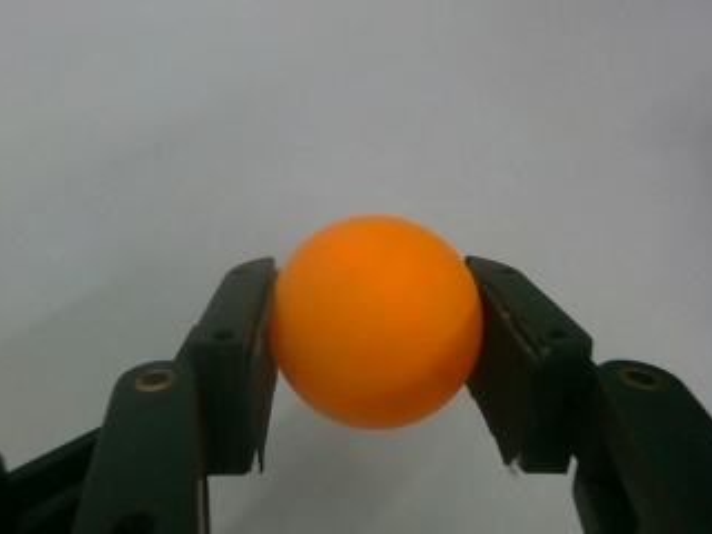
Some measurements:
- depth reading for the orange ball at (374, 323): 0.070 metres
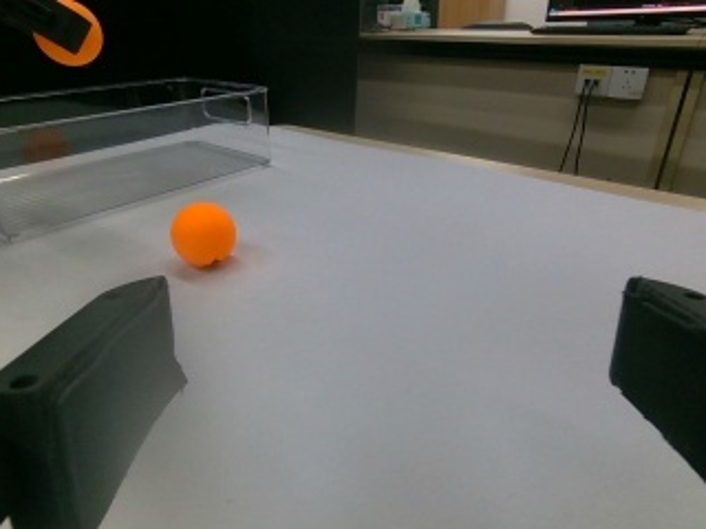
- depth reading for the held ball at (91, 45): 0.304 metres
